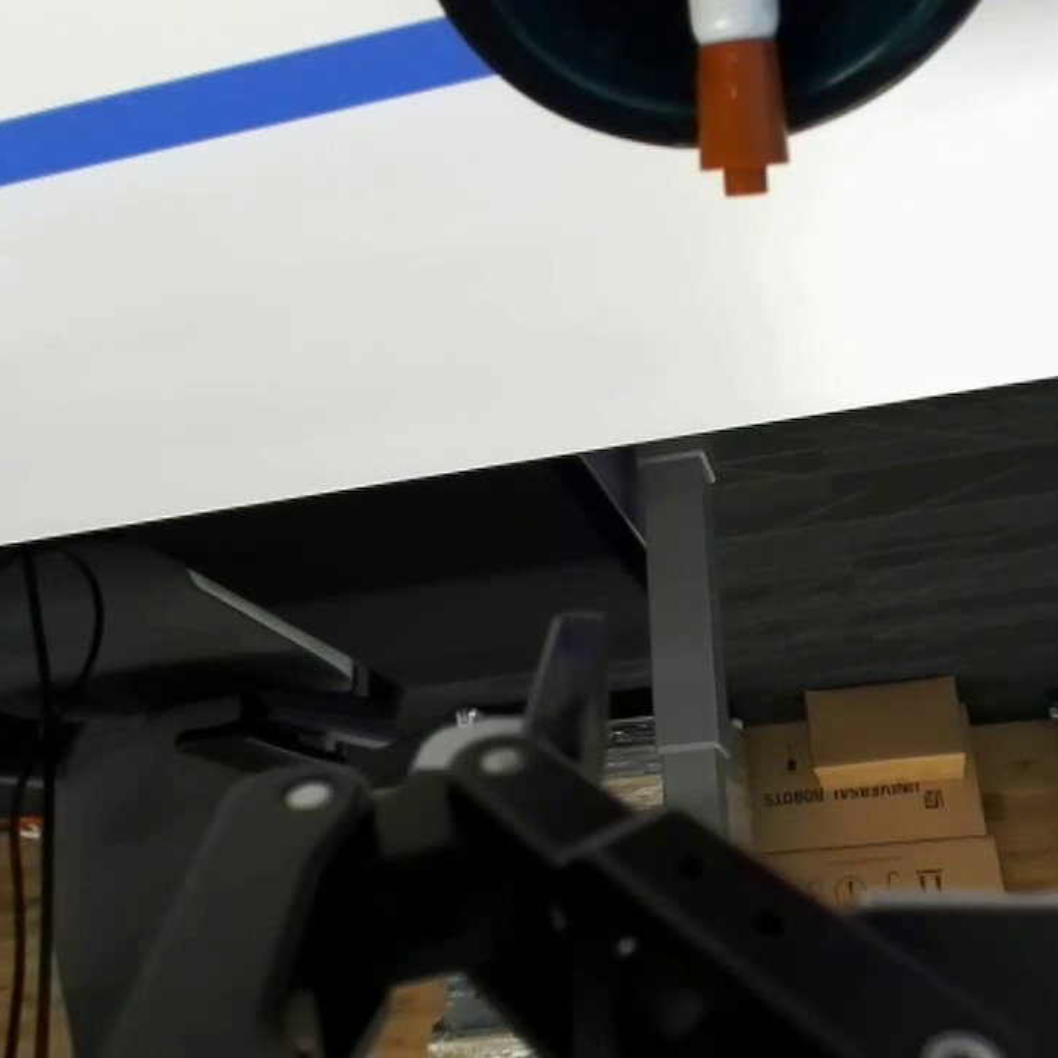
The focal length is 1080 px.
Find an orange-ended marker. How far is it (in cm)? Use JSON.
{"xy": [742, 110], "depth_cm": 20.3}
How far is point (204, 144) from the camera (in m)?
0.343
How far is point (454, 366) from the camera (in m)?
0.467
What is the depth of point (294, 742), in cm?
136.0
